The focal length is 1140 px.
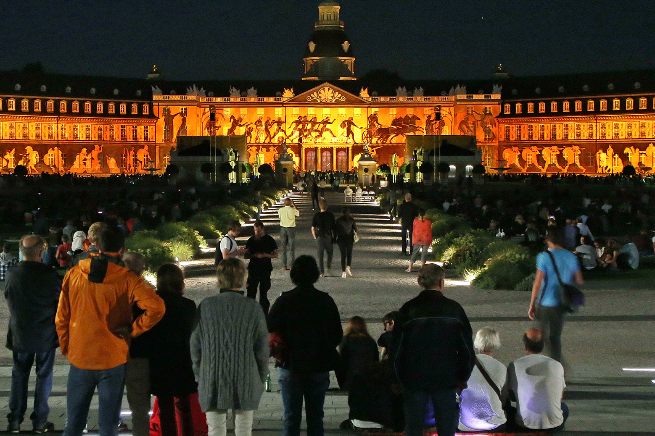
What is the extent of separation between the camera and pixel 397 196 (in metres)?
47.2

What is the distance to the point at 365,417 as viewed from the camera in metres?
8.90

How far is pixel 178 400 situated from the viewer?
7.91 m

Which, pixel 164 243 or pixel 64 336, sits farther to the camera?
pixel 164 243

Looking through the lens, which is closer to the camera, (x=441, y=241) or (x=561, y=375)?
(x=561, y=375)

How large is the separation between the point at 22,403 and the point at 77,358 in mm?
2076

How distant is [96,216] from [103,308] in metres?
22.0

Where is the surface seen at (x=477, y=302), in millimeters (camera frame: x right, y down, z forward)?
(2257, 1272, 17171)

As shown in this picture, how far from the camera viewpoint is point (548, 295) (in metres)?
10.3

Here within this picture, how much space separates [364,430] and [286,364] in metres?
1.79

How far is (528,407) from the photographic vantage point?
8690 mm

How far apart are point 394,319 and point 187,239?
61.8ft

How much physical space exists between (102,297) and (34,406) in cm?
236

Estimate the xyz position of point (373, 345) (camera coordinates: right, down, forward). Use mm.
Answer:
(357, 1003, 8962)

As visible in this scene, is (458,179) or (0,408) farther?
(458,179)

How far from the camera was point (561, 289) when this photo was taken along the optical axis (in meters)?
10.3

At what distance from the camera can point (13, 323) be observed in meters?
8.93

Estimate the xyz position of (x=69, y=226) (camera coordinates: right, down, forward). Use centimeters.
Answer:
(-525, 18, 2316)

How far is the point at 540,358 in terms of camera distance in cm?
867

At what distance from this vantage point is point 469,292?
1873 centimetres

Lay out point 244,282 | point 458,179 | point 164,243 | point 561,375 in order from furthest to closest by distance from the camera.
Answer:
point 458,179 → point 164,243 → point 561,375 → point 244,282

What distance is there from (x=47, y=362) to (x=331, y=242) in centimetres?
1262

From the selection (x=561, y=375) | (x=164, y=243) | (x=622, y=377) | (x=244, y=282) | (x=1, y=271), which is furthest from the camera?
(x=164, y=243)
